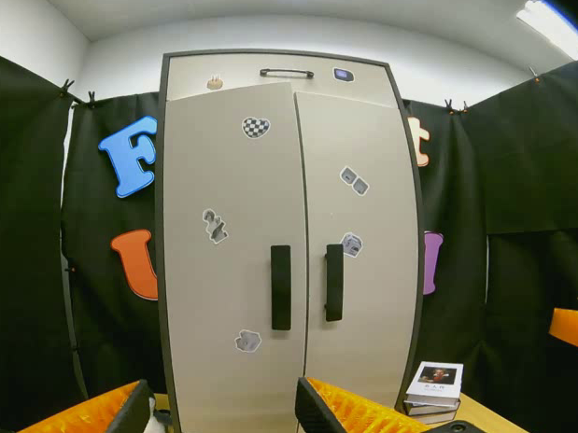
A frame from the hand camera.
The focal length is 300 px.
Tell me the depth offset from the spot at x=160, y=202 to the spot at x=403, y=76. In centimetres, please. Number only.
96.8

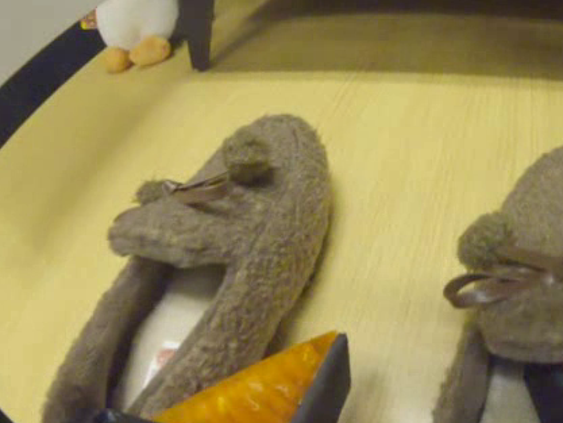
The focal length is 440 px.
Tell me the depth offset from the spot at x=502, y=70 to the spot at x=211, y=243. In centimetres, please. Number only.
-11.2

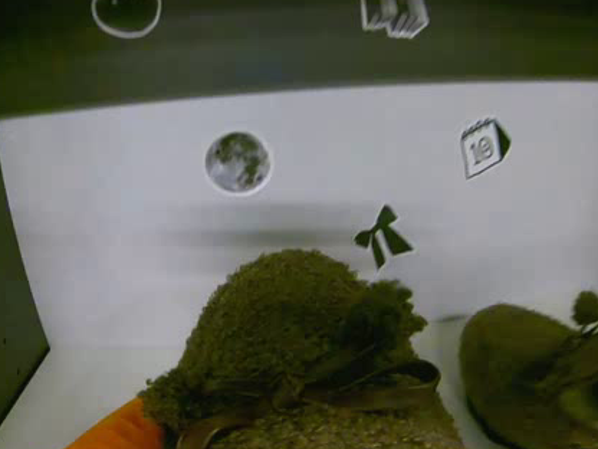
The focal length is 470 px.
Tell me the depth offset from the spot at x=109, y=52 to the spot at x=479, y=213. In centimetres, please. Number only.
7.7

